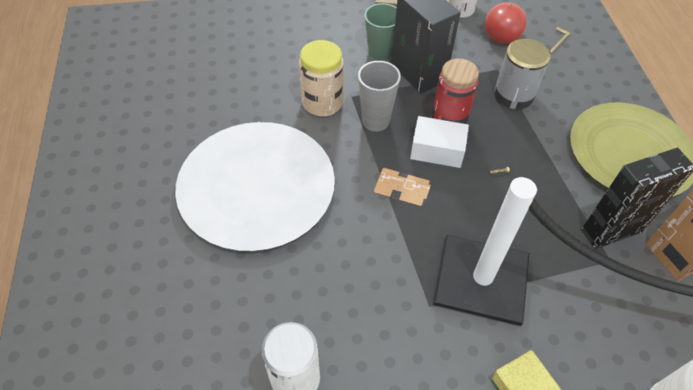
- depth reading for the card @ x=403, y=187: 0.966 metres
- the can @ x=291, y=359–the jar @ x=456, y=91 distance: 0.506 metres
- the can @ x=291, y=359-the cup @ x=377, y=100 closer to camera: the can
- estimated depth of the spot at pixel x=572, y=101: 1.084 metres
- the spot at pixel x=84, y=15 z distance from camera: 1.210 metres
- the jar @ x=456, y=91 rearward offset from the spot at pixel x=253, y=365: 0.142 metres
